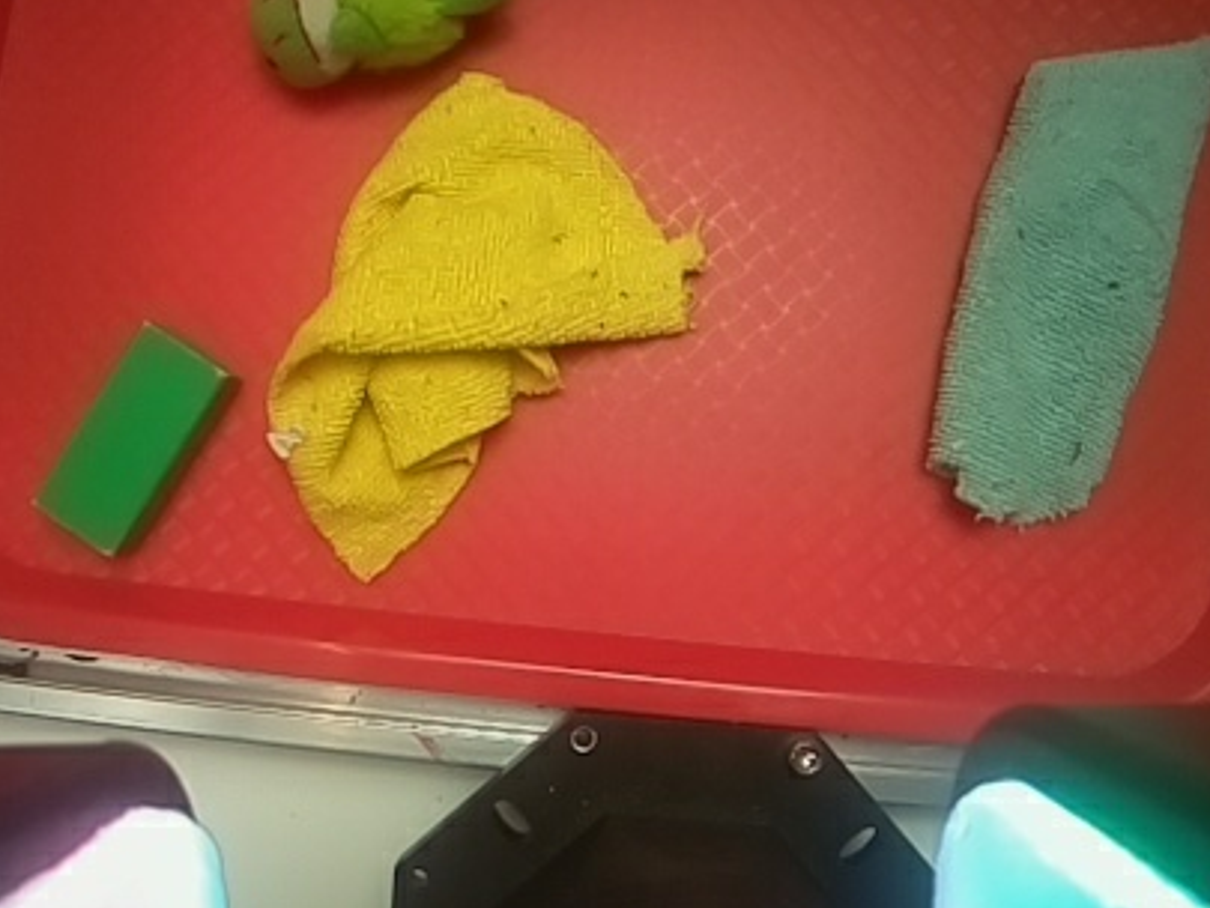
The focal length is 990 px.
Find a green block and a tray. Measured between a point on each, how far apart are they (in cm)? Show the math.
Green block: at (138, 440), depth ≈ 27.9 cm
Tray: at (625, 604), depth ≈ 28.6 cm
Difference in the image plane ≈ 14.7 cm
Depth difference = 28.6 - 27.9 = 0.7 cm
Total distance = √(difference in the image plane² + depth difference²) = √(14.7² + 0.7²) = 14.7 cm
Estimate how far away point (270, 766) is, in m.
0.286
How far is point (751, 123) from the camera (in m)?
0.294
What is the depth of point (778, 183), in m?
0.292
